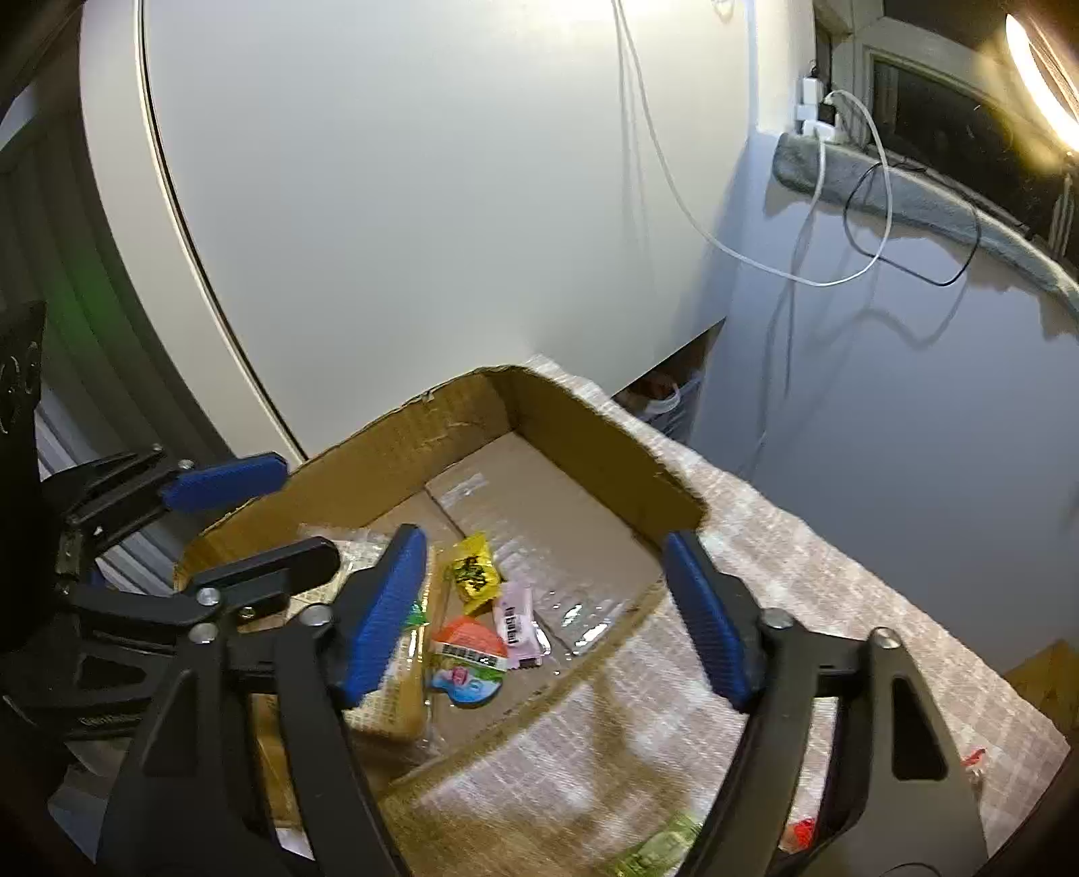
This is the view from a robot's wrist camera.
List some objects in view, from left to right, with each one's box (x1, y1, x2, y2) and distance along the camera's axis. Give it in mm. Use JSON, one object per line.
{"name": "cardboard box", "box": [177, 366, 704, 749], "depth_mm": 258}
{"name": "plastic bread package", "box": [254, 525, 445, 826], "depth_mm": 138}
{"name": "yellow candy wrapper", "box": [446, 532, 501, 614], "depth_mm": 218}
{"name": "pink snack packet", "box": [494, 581, 545, 669], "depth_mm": 201}

